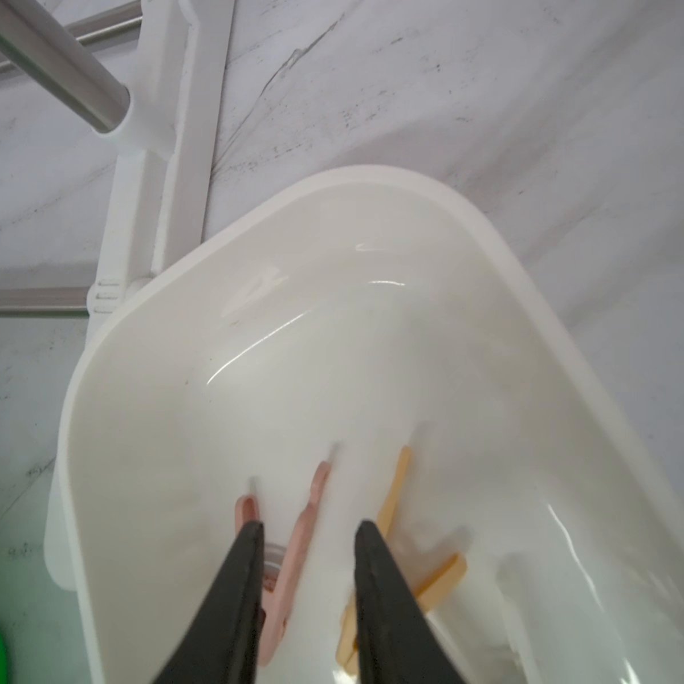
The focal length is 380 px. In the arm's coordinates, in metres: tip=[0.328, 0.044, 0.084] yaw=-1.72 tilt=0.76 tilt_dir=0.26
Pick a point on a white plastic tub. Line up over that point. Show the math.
White plastic tub: pixel (276, 331)
Spot straight below the gripper: (366, 498)
Gap right in the image ~ -0.039 m
Gap up in the image ~ 0.066 m
Image right, in the arm's axes = (cos(yaw), sin(yaw)) = (cos(-1.72), sin(-1.72)) = (-0.149, -0.989)
Image up, in the arm's axes = (-sin(yaw), cos(yaw)) = (0.989, -0.149)
Move = gap right * image right + gap up * image up = -0.039 * (-0.149, -0.989) + 0.066 * (0.989, -0.149) = (0.071, 0.029) m
Goal = tip + move = (0.328, 0.044) + (0.071, 0.029) = (0.399, 0.073) m
Length of the move = sqrt(0.071**2 + 0.029**2) = 0.077 m
Already lined up (within 0.02 m)? 0.077 >= 0.02, so no
